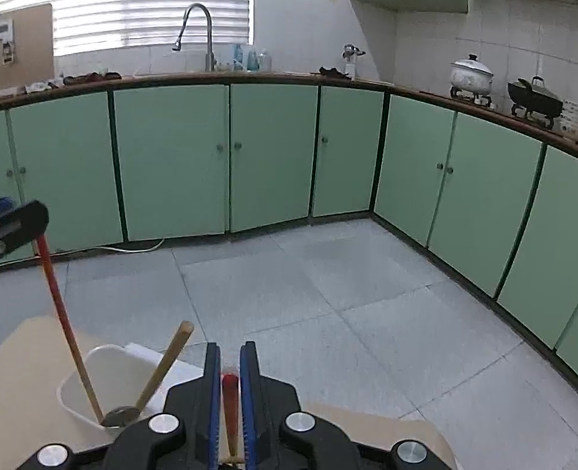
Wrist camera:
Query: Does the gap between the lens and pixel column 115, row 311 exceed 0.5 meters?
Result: Yes.
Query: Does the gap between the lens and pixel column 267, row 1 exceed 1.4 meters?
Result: Yes.
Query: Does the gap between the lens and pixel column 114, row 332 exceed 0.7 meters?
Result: Yes.
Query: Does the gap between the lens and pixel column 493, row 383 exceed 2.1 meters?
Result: No.
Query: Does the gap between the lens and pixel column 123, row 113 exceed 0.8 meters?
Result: Yes.
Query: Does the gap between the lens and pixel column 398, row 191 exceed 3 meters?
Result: No.
